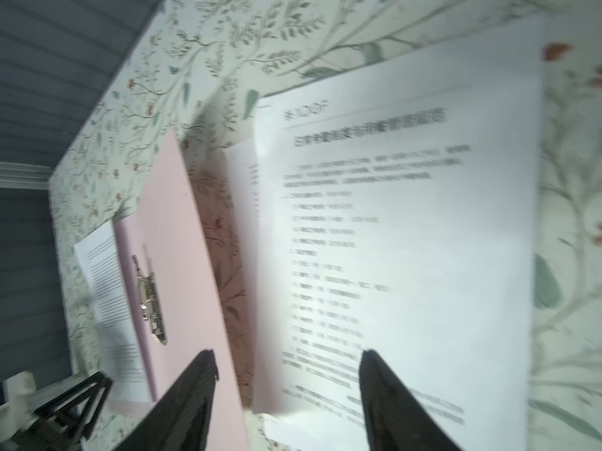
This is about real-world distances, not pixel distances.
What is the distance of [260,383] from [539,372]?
0.224 m

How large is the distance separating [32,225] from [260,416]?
77.8cm

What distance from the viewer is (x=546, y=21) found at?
144 millimetres

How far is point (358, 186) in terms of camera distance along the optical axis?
0.203 metres

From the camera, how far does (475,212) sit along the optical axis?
0.165 m

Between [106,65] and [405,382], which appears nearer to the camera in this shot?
[405,382]

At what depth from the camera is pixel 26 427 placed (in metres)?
0.321

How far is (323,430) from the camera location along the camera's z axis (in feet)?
0.758

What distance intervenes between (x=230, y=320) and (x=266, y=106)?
221mm

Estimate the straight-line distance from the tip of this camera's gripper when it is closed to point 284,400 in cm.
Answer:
19.3

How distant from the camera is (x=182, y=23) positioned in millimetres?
311

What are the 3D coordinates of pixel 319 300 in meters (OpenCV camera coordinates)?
(0.015, 0.062, 0.227)

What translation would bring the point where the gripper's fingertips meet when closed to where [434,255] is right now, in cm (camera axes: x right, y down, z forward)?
(9.7, -2.9, 8.3)

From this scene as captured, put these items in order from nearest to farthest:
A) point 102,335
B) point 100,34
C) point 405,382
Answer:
point 405,382 → point 100,34 → point 102,335

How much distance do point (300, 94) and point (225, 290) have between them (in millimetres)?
212

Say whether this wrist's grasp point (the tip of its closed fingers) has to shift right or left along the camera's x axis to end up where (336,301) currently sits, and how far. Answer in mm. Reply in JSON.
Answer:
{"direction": "right", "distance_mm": 36}

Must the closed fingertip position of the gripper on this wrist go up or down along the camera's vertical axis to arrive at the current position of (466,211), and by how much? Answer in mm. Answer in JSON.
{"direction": "up", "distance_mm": 57}

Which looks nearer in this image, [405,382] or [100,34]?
[405,382]

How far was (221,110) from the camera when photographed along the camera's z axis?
0.928 feet

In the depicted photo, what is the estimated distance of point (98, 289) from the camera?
1.603ft

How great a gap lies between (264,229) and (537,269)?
0.202 metres

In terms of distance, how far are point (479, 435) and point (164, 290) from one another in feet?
1.113

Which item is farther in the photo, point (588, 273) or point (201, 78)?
point (201, 78)

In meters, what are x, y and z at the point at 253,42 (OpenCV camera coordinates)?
(-0.050, -0.176, 0.253)

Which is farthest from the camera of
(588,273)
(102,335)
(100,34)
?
(102,335)

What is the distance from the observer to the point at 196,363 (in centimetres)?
8.4

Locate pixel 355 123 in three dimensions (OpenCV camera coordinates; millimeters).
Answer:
(43, -76, 202)
